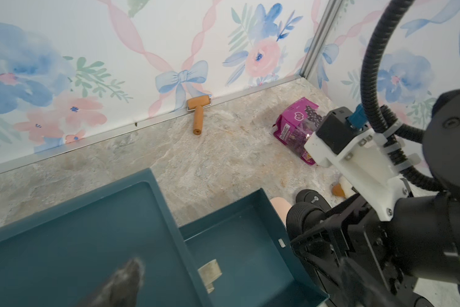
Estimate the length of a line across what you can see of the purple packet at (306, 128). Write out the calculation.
Physical span ≈ 11.3 cm
Opposite edges: (289, 148), (318, 114)
Span in pixels = √((318 − 289)² + (148 − 114)²) = 45 px
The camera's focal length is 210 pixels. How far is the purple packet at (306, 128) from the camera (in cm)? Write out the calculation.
Distance = focal length × physical span / span in pixels = 210 × 11.3 / 45 = 52.7 cm
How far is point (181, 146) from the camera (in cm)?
48.2
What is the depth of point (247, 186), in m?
0.45
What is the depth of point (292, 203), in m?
0.45
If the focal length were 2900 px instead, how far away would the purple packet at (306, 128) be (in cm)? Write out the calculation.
Distance = focal length × physical span / span in pixels = 2900 × 11.3 / 45 = 728.2 cm
